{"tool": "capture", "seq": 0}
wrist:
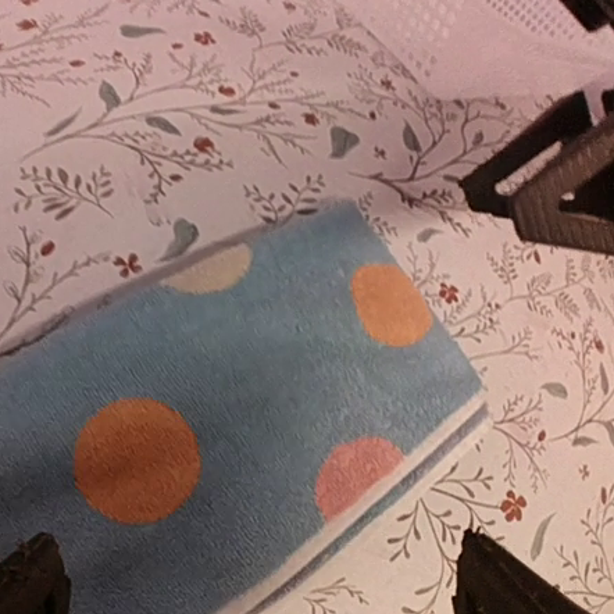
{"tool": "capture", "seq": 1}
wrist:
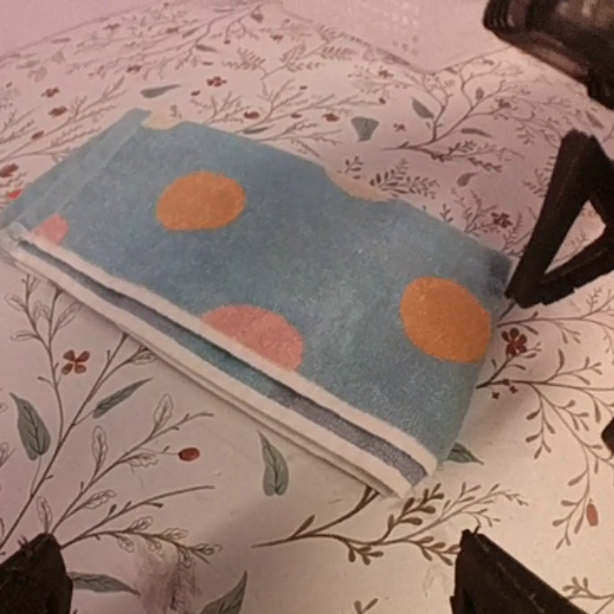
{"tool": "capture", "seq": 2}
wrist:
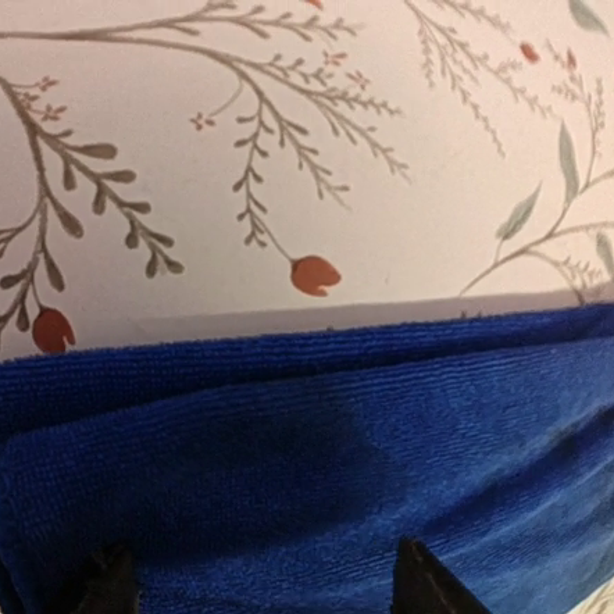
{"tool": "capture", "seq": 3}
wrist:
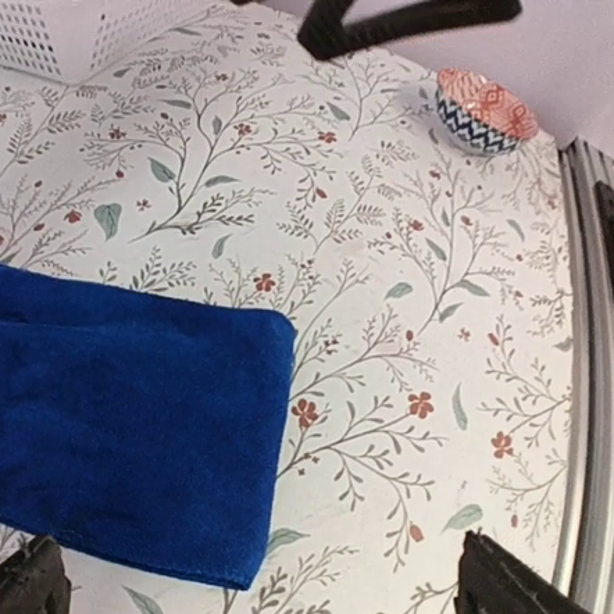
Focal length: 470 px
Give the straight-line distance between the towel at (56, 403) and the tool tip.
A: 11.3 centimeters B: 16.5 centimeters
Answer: B
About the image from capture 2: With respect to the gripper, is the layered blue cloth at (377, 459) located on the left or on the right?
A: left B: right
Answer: B
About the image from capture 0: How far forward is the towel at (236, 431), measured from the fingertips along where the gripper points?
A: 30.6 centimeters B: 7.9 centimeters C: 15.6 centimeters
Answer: B
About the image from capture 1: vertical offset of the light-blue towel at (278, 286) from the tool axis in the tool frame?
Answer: 1.4 centimeters up.
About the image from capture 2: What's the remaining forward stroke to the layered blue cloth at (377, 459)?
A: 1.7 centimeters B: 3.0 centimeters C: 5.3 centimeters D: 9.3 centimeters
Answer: A
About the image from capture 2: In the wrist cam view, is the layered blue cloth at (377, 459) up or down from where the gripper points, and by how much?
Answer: 1.6 centimeters up.
